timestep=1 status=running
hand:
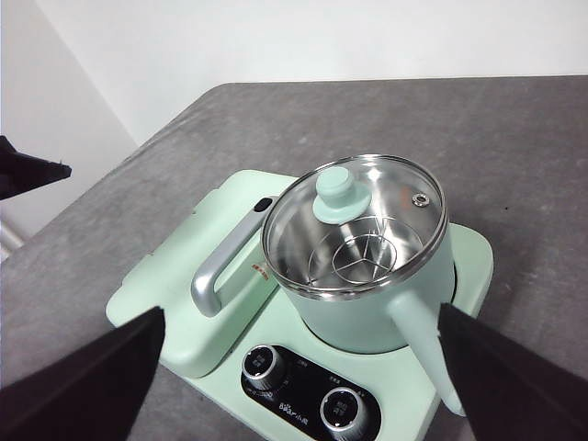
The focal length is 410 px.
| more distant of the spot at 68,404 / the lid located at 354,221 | The lid located at 354,221. |
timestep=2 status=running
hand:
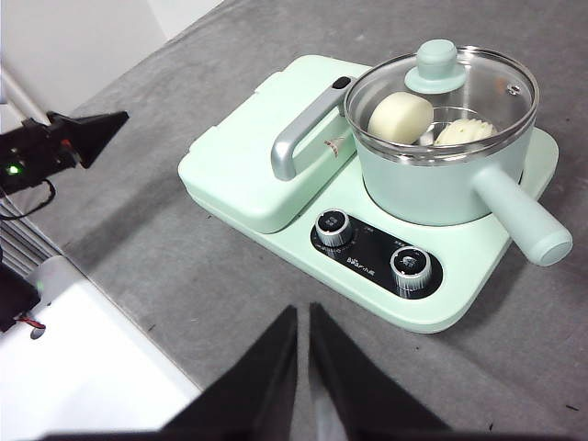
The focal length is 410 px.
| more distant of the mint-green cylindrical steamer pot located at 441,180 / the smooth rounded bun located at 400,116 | The smooth rounded bun. |
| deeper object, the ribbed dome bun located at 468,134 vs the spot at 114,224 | The spot at 114,224. |
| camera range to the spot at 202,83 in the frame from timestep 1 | 1120 mm. |
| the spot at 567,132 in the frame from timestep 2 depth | 485 mm. |
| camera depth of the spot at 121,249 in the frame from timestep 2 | 543 mm. |
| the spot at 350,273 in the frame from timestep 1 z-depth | 346 mm. |
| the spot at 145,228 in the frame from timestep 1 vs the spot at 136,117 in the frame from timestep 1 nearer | The spot at 145,228 in the frame from timestep 1. |
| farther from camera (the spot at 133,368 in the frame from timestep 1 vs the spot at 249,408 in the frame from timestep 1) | The spot at 249,408 in the frame from timestep 1. |
